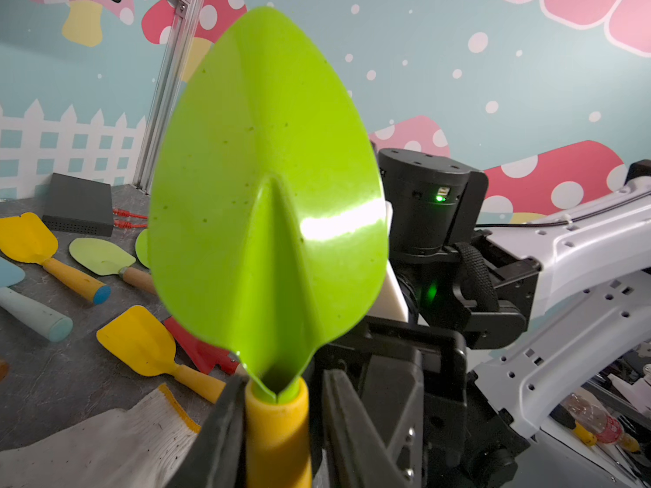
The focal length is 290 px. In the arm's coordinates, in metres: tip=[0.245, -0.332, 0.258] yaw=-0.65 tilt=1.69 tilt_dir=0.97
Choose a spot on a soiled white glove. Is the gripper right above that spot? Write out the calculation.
Soiled white glove: pixel (119, 454)
Going straight down, the gripper lands at: (282, 390)
Offset right in the image ≈ -0.066 m
Offset up in the image ≈ 0.111 m (as if seen from straight overhead; perspective puts the point's pixel below the landing spot)
Image right, in the arm's axes = (cos(yaw), sin(yaw)) = (cos(-0.65), sin(-0.65)) = (0.796, -0.605)
Image up, in the arm's axes = (-sin(yaw), cos(yaw)) = (0.605, 0.796)
Move = offset right * image right + offset up * image up = -0.066 * (0.796, -0.605) + 0.111 * (0.605, 0.796) = (0.015, 0.128) m
New position = tip + move = (0.245, -0.332) + (0.015, 0.128) = (0.260, -0.204) m
Length of the move = sqrt(0.015^2 + 0.128^2) = 0.129 m
Lined up (within 0.02 m)? 0.129 >= 0.02, so no
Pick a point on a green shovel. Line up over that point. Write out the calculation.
Green shovel: pixel (268, 247)
Going straight down, the gripper lands at: (282, 390)
Offset right in the image ≈ -0.023 m
Offset up in the image ≈ -0.006 m (as if seen from straight overhead; perspective puts the point's pixel above the landing spot)
Image right, in the arm's axes = (cos(yaw), sin(yaw)) = (cos(-0.65), sin(-0.65)) = (0.796, -0.605)
Image up, in the arm's axes = (-sin(yaw), cos(yaw)) = (0.605, 0.796)
Move = offset right * image right + offset up * image up = -0.023 * (0.796, -0.605) + (-0.006) * (0.605, 0.796) = (-0.022, 0.009) m
New position = tip + move = (0.245, -0.332) + (-0.022, 0.009) = (0.223, -0.323) m
Length of the move = sqrt((-0.022)^2 + 0.009^2) = 0.024 m
Lined up before moving (within 0.02 m)? 0.024 >= 0.02, so no
